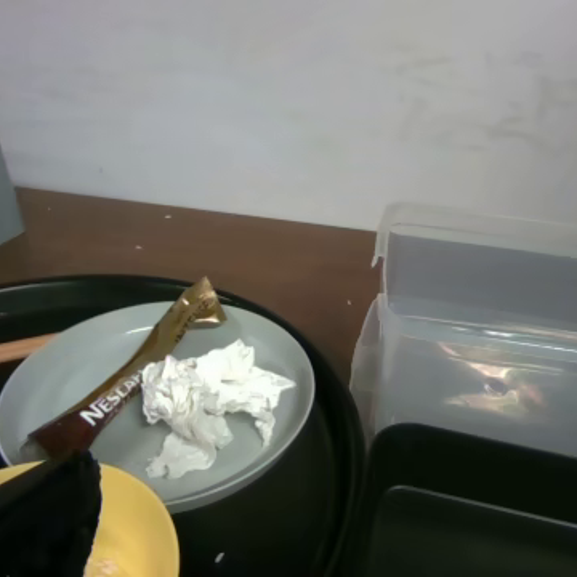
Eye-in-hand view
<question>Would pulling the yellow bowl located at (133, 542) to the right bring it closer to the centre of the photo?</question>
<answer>yes</answer>
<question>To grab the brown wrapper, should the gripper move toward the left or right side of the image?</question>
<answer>left</answer>
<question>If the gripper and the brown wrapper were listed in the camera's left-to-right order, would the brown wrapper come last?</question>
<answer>no</answer>
